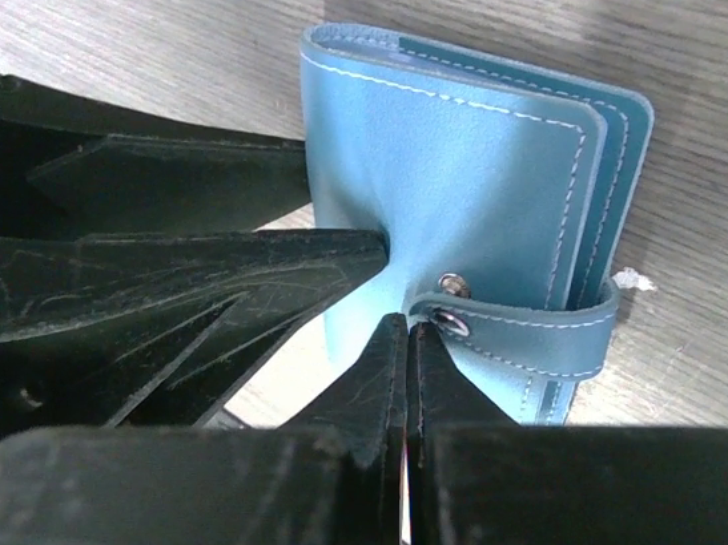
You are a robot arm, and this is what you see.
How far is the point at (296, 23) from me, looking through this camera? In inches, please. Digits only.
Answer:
5.8
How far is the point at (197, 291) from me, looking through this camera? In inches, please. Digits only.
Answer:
4.6
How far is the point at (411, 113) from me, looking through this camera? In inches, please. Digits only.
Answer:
4.7
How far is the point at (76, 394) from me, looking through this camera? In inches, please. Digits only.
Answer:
4.8
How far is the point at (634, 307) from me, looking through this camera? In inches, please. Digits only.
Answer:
5.1
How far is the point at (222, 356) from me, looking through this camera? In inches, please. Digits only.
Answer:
5.8
